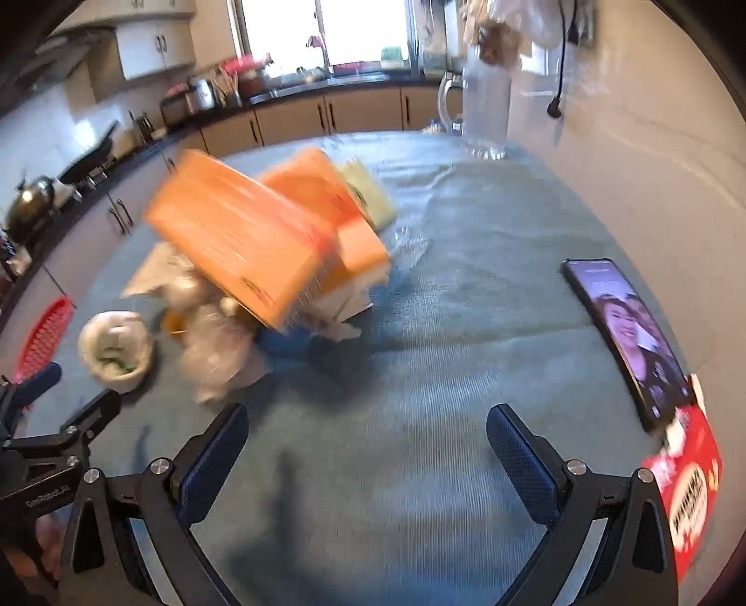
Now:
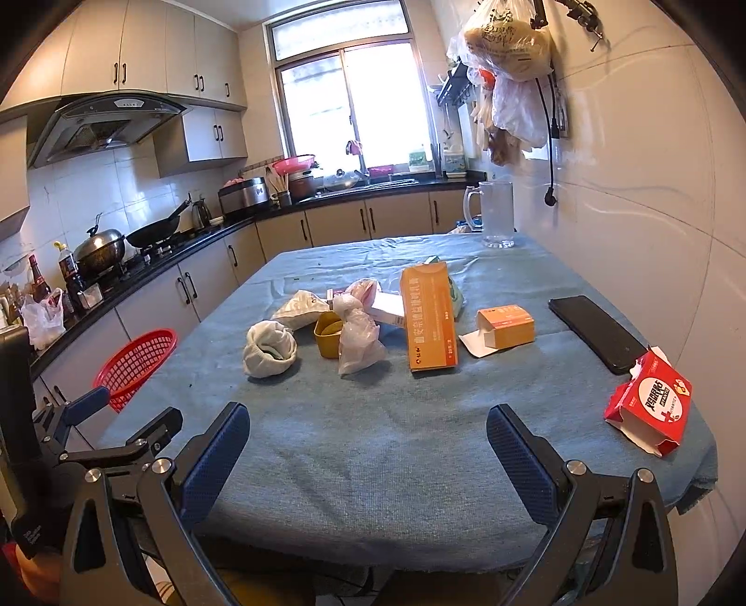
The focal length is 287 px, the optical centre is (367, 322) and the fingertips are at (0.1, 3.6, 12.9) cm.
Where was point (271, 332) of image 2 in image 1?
[107, 333]
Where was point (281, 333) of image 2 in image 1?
[121, 332]
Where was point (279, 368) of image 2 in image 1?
[126, 386]
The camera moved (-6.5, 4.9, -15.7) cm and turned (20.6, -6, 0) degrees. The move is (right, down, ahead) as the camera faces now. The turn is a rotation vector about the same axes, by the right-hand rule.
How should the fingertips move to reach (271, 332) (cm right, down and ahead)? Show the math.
Same point in image 1: (107, 333)
Lens distortion: too large to triangulate
Depth ≈ 30.4 cm
Right of the camera ≈ -10.7 cm
Down from the camera ≈ 1.2 cm
From the fingertips = (right, down, depth) − fingertips = (-10.7, 1.2, 30.4) − (0.1, 3.6, 12.9) = (-10.8, -2.4, 17.5) cm
Between the fingers? no
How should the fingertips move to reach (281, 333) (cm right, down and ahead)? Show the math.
Same point in image 1: (121, 332)
Lens distortion: too large to triangulate
Depth ≈ 31.1 cm
Right of the camera ≈ -9.7 cm
Down from the camera ≈ 1.3 cm
From the fingertips = (right, down, depth) − fingertips = (-9.7, 1.3, 31.1) − (0.1, 3.6, 12.9) = (-9.8, -2.3, 18.2) cm
Between the fingers? no
